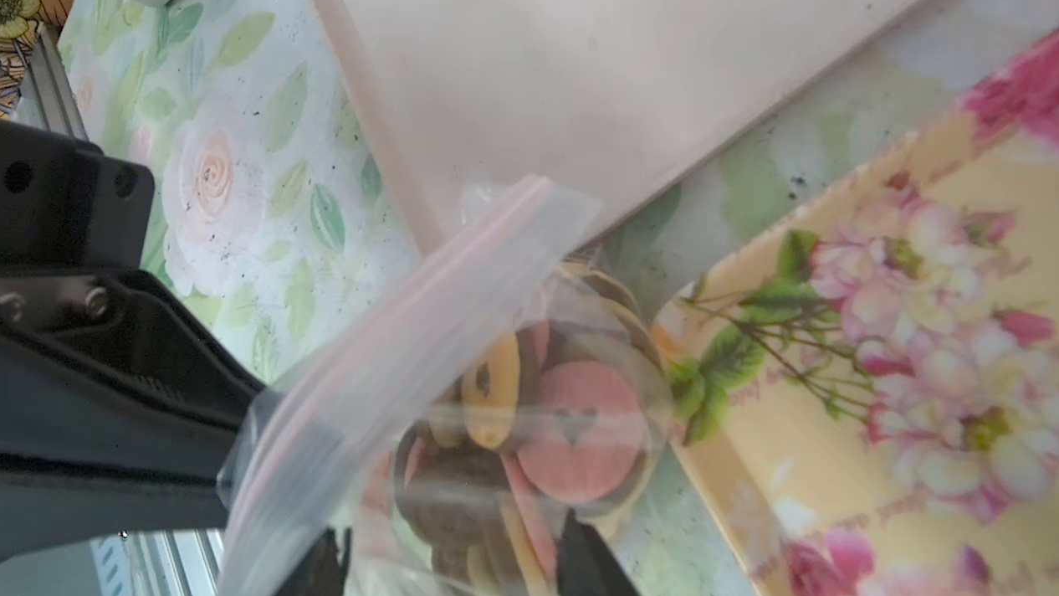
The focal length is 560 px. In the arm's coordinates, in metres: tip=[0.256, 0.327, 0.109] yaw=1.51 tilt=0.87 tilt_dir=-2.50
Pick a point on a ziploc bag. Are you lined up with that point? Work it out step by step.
Ziploc bag: at (312, 440)
Where the gripper would land if it went straight down: (646, 451)
Error right in the image: about -0.013 m
Error up in the image: about 0.017 m
Image right, in the arm's axes = (cos(yaw), sin(yaw)) = (cos(1.51), sin(1.51)) = (0.061, 0.998)
Image up, in the arm's axes = (-sin(yaw), cos(yaw)) = (-0.998, 0.061)
Move = error right * image right + error up * image up = -0.013 * (0.061, 0.998) + 0.017 * (-0.998, 0.061) = (-0.018, -0.012) m
Goal = tip + move = (0.256, 0.327) + (-0.018, -0.012) = (0.238, 0.315) m
Distance to move = sqrt((-0.018)^2 + (-0.012)^2) = 0.022 m
Lined up (within 0.02 m)? 0.022 >= 0.02, so no
